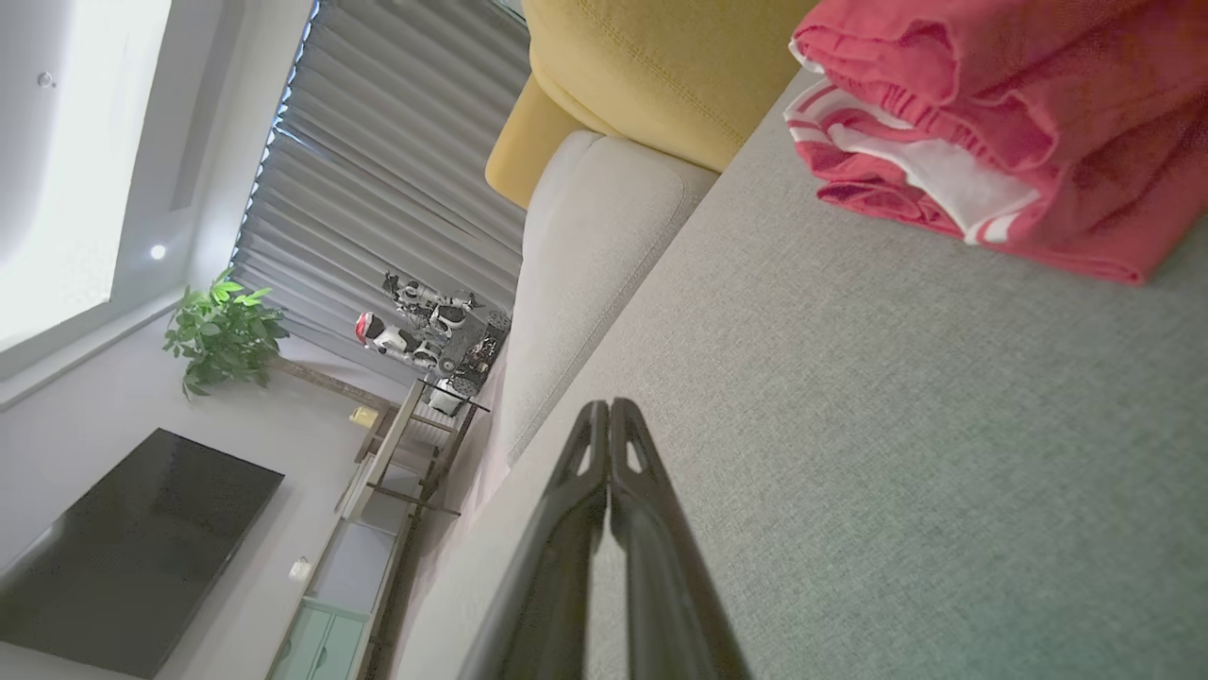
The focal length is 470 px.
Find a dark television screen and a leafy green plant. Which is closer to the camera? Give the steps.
Dark television screen: pixel (132, 547), depth ≈ 207.1 cm
Leafy green plant: pixel (221, 334), depth ≈ 303.0 cm
Compare the depths: 207.1 < 303.0
Closer to the camera: dark television screen
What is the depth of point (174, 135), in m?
2.764
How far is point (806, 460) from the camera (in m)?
0.189
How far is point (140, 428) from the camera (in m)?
2.614
